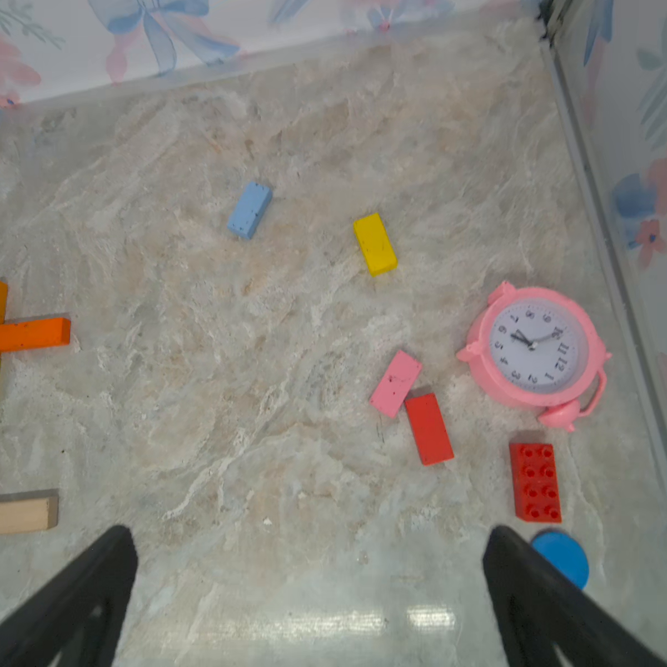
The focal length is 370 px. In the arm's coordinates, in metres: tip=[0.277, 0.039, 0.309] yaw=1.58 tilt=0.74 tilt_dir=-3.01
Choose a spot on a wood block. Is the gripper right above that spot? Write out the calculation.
Wood block: pixel (31, 515)
Where the gripper would land: (347, 471)
Offset right in the image ≈ -0.332 m
Offset up in the image ≈ -0.044 m
Image right, in the arm's axes = (cos(yaw), sin(yaw)) = (cos(1.58), sin(1.58)) = (-0.009, 1.000)
Image up, in the arm's axes = (-sin(yaw), cos(yaw)) = (-1.000, -0.009)
Move = offset right * image right + offset up * image up = -0.332 * (-0.009, 1.000) + (-0.044) * (-1.000, -0.009) = (0.047, -0.332) m
Target = tip + move = (0.277, 0.039) + (0.047, -0.332) = (0.324, -0.293) m
Distance to move = sqrt(0.047^2 + (-0.332)^2) = 0.335 m
Lined up (within 0.02 m)? 0.335 >= 0.02, so no
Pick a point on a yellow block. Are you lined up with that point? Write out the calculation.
Yellow block: pixel (372, 234)
Where the gripper would land: (347, 471)
Offset right in the image ≈ 0.032 m
Offset up in the image ≈ 0.239 m
Image right, in the arm's axes = (cos(yaw), sin(yaw)) = (cos(1.58), sin(1.58)) = (-0.009, 1.000)
Image up, in the arm's axes = (-sin(yaw), cos(yaw)) = (-1.000, -0.009)
Move = offset right * image right + offset up * image up = 0.032 * (-0.009, 1.000) + 0.239 * (-1.000, -0.009) = (-0.239, 0.030) m
Target = tip + move = (0.277, 0.039) + (-0.239, 0.030) = (0.038, 0.069) m
Distance to move = sqrt((-0.239)^2 + 0.030^2) = 0.241 m
Lined up (within 0.02 m)? 0.241 >= 0.02, so no
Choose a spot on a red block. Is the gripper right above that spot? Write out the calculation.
Red block: pixel (423, 411)
Where the gripper would land: (347, 471)
Offset right in the image ≈ 0.078 m
Offset up in the image ≈ 0.055 m
Image right, in the arm's axes = (cos(yaw), sin(yaw)) = (cos(1.58), sin(1.58)) = (-0.009, 1.000)
Image up, in the arm's axes = (-sin(yaw), cos(yaw)) = (-1.000, -0.009)
Move = offset right * image right + offset up * image up = 0.078 * (-0.009, 1.000) + 0.055 * (-1.000, -0.009) = (-0.056, 0.078) m
Target = tip + move = (0.277, 0.039) + (-0.056, 0.078) = (0.221, 0.117) m
Distance to move = sqrt((-0.056)^2 + 0.078^2) = 0.096 m
Lined up (within 0.02 m)? 0.096 >= 0.02, so no
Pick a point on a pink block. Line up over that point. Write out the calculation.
Pink block: pixel (405, 369)
Where the gripper would land: (347, 471)
Offset right in the image ≈ 0.061 m
Offset up in the image ≈ 0.095 m
Image right, in the arm's axes = (cos(yaw), sin(yaw)) = (cos(1.58), sin(1.58)) = (-0.009, 1.000)
Image up, in the arm's axes = (-sin(yaw), cos(yaw)) = (-1.000, -0.009)
Move = offset right * image right + offset up * image up = 0.061 * (-0.009, 1.000) + 0.095 * (-1.000, -0.009) = (-0.096, 0.060) m
Target = tip + move = (0.277, 0.039) + (-0.096, 0.060) = (0.181, 0.099) m
Distance to move = sqrt((-0.096)^2 + 0.060^2) = 0.113 m
Lined up before moving (within 0.02 m)? 0.113 >= 0.02, so no
